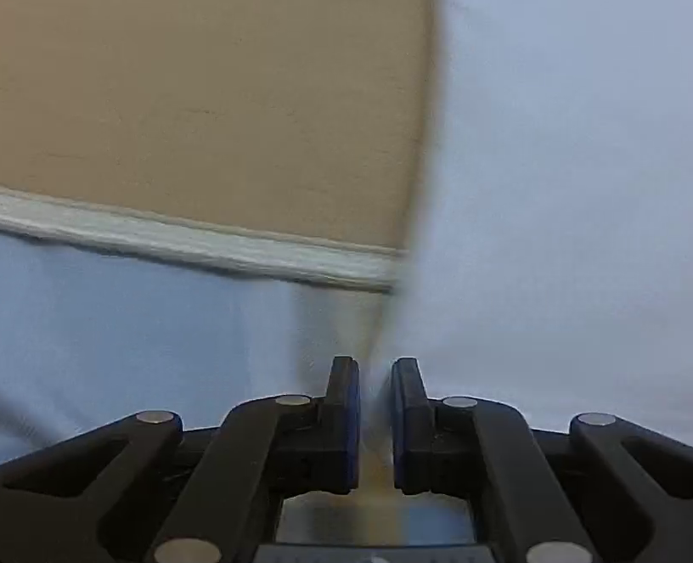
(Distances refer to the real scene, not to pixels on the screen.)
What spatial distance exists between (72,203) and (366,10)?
0.540 feet

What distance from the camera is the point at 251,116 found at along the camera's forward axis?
261mm

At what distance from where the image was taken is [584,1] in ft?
0.999

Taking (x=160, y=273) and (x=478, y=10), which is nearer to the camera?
(x=160, y=273)

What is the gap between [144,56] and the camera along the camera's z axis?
0.871 feet

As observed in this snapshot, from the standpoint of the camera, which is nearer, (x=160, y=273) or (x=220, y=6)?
(x=160, y=273)

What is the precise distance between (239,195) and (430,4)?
0.142 meters

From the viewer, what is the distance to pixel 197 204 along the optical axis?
0.794ft

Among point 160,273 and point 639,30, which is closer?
point 160,273

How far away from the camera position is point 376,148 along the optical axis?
26.2 cm

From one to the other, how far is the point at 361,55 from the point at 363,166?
0.059 meters

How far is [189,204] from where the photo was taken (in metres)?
0.242

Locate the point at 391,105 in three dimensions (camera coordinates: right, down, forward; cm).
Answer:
(1.9, -7.7, 27.0)

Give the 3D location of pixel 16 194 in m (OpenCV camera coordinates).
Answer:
(-0.135, -0.032, 0.233)

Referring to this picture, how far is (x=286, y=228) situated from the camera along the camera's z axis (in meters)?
0.242

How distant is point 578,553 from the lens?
62mm

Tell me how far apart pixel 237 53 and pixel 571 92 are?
153mm

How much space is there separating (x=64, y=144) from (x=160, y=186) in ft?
0.161

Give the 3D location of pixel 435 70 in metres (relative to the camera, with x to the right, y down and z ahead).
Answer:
(0.040, -0.096, 0.278)

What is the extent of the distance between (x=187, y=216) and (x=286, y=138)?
2.12 inches

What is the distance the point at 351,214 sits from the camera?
0.813 ft
